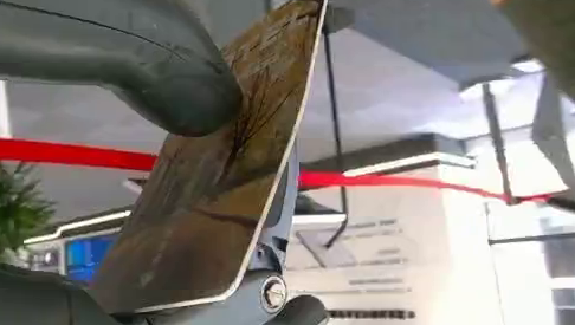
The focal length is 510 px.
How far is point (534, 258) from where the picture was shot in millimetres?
5377

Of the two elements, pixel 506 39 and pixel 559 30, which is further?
pixel 506 39

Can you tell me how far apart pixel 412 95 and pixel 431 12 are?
1426 millimetres

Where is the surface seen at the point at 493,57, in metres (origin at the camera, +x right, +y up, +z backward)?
(1.305, 0.672, -3.493)

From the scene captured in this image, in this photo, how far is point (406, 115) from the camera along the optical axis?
465.8cm

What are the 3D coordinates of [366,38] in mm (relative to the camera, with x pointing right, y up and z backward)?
(415, 674, -2888)

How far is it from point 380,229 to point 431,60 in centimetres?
259.4

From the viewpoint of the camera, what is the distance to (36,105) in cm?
316.7

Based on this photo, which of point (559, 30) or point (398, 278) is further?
point (398, 278)

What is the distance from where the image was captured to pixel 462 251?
5.236m

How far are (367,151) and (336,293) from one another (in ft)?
5.311

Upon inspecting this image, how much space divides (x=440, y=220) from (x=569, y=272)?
1254mm

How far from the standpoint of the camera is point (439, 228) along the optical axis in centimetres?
522.9

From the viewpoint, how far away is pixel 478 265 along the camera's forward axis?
5.381 metres

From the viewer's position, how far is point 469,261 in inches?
207.80

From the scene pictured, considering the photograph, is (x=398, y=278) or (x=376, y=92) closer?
(x=376, y=92)

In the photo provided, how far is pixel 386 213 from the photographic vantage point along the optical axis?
5.588 metres
